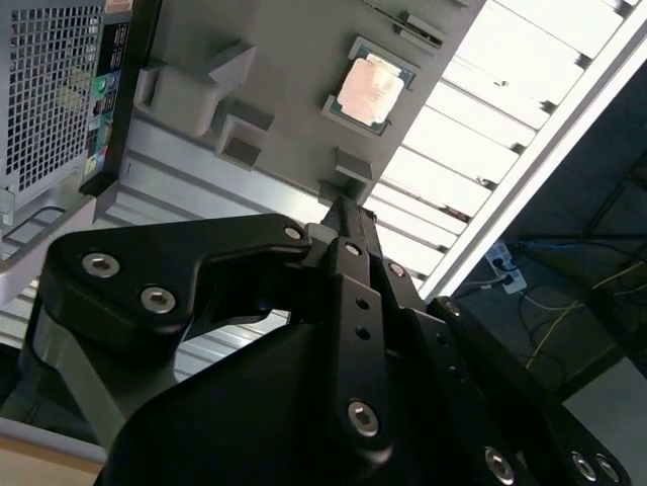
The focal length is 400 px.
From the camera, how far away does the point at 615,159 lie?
1.17m

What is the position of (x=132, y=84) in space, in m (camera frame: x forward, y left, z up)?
(0.323, 0.154, 0.127)

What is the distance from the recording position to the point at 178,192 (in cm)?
39.0

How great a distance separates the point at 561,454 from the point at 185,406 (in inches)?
2.89

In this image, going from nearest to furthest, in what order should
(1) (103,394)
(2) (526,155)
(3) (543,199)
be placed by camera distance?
(1) (103,394) < (2) (526,155) < (3) (543,199)

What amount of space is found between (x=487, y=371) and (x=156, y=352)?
0.08 m

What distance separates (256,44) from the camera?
0.31 m

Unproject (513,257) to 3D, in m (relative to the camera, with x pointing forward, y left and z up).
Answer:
(1.347, -0.646, -0.057)

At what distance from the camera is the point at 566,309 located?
1.47m

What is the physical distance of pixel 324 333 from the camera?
0.09 metres

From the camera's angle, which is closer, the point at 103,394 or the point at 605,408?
the point at 103,394

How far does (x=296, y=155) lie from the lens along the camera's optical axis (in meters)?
0.36

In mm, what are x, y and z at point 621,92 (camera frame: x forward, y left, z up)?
(1077, -815, 403)

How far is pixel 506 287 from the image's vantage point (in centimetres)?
140.6

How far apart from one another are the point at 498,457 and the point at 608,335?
1862 mm

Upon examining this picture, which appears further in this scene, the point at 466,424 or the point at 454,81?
the point at 454,81

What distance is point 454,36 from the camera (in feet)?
0.99

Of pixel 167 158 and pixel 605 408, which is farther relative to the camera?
pixel 605 408

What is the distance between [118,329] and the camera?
0.07m

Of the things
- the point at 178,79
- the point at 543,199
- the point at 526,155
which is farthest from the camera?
the point at 543,199

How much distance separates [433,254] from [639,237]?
1.14 metres

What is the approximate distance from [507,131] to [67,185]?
366mm
